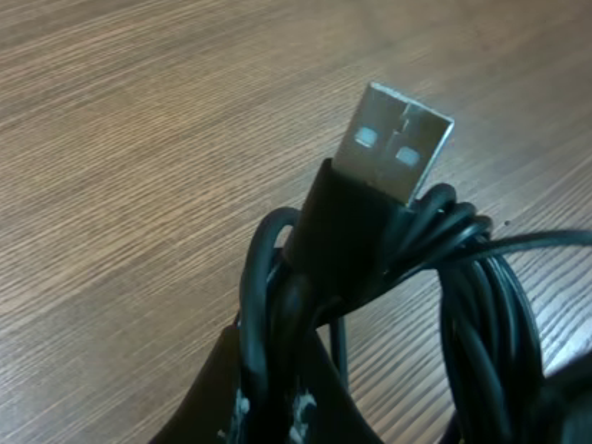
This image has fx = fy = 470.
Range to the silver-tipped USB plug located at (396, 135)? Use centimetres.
9.8 cm
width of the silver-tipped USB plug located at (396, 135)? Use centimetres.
1.9 cm
